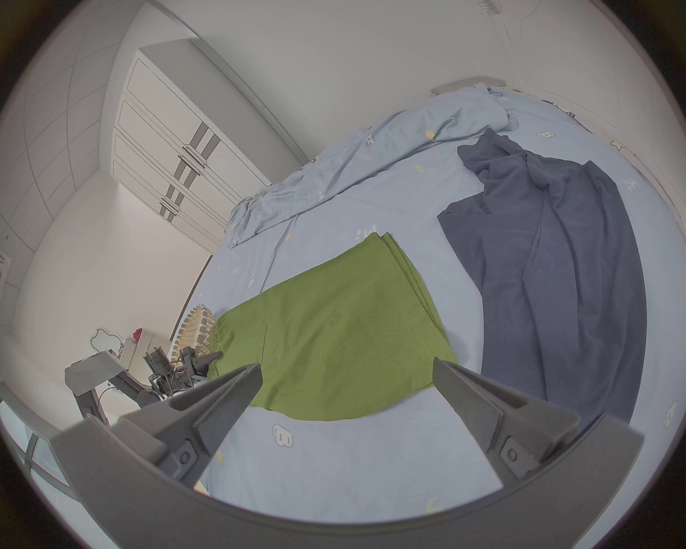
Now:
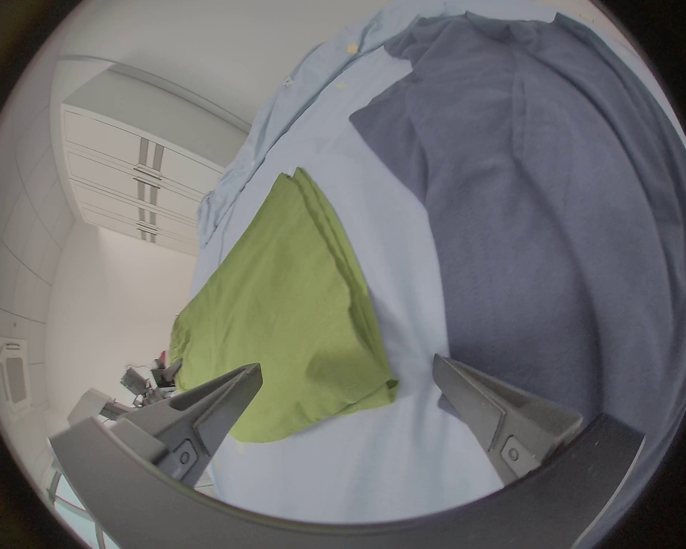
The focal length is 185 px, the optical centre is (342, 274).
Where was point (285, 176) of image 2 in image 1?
[377, 235]
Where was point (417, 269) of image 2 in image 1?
[473, 319]
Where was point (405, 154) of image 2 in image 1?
[473, 260]
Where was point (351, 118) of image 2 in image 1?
[438, 217]
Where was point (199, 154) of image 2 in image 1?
[251, 160]
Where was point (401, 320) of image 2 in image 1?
[464, 341]
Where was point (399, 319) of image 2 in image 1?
[463, 341]
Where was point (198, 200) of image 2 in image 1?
[234, 201]
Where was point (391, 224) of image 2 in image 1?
[461, 295]
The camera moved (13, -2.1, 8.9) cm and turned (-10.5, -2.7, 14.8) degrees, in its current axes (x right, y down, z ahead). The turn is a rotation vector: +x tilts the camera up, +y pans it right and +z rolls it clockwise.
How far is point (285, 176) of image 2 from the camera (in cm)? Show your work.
Same point in image 1: (377, 235)
Lens distortion: too large to triangulate
Depth ≈ 23.5 cm
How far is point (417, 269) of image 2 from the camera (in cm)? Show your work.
Same point in image 1: (473, 319)
Lens distortion: too large to triangulate
Depth ≈ 9.8 cm
